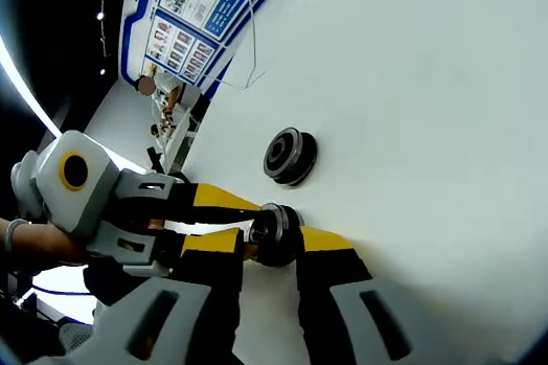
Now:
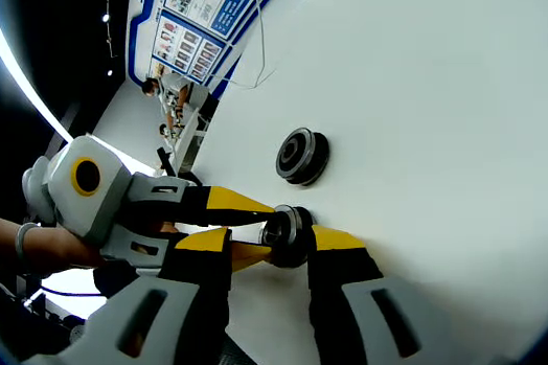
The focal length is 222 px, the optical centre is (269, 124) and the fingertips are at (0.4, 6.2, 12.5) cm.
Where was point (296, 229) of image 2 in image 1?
[282, 228]
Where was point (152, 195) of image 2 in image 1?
[139, 191]
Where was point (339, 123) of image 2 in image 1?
[327, 123]
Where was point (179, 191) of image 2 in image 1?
[166, 188]
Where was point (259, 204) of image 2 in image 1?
[246, 202]
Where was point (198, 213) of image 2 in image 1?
[185, 211]
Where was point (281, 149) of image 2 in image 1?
[269, 148]
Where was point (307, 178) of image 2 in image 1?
[295, 177]
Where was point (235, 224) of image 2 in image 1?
[223, 221]
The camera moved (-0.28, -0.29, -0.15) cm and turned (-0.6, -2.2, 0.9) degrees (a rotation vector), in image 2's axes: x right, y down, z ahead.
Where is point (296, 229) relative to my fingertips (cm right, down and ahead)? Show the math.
In image 1: (282, 228)
Lens distortion: small
With the camera's turn undone = (282, 228) rotated by (0.6, 2.2, -0.9) degrees = (292, 225)
Shift in x = 292 - 296 = -4 px, too small to triangulate
Estimated depth ≈ 11.9 cm
Right of the camera ≈ 1.5 cm
Down from the camera ≈ 6.1 cm
Offset = (right, down, depth) - fingertips = (1.5, 6.1, 11.9) - (0.4, 6.2, 12.5) = (1.1, -0.1, -0.6) cm
Would the fingertips close on that exact spot? yes
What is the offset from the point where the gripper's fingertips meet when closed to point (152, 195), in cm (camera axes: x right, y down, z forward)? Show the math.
In image 1: (139, 191)
Lens distortion: too large to triangulate
Estimated depth ≈ 14.8 cm
Right of the camera ≈ -9.1 cm
Down from the camera ≈ 5.4 cm
Offset = (right, down, depth) - fingertips = (-9.1, 5.4, 14.8) - (0.4, 6.2, 12.5) = (-9.5, -0.8, 2.3) cm
Would the fingertips close on that exact spot? no
